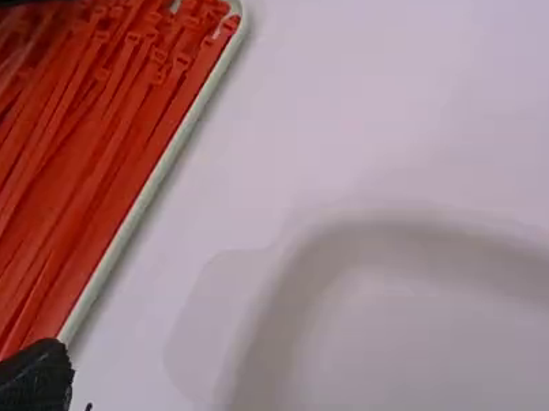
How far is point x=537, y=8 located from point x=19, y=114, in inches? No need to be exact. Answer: 12 inches
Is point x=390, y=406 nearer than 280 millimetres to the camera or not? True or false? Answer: true
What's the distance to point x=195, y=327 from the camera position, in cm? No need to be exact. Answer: 22 centimetres
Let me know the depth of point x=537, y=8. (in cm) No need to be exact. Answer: 30 centimetres
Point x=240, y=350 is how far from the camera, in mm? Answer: 209 millimetres
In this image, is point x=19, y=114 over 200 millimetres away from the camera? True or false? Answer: true
